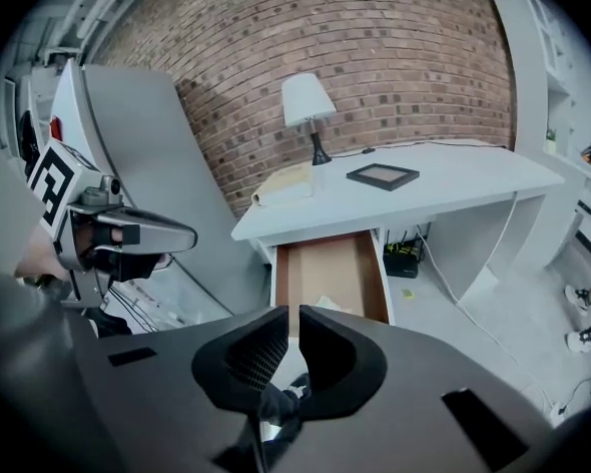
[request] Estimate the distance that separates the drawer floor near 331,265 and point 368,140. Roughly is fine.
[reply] About 66 cm, straight-line.
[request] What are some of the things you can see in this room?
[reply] Desk, lamp, picture frame, open drawer, brick wall
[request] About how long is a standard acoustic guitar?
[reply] A standard acoustic guitar is about one metre long.
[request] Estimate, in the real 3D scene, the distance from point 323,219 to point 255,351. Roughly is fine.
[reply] They're about 24 cm apart.
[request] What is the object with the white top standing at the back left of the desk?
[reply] A table lamp
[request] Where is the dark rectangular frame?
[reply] The dark frame is lying on top of the white desk.
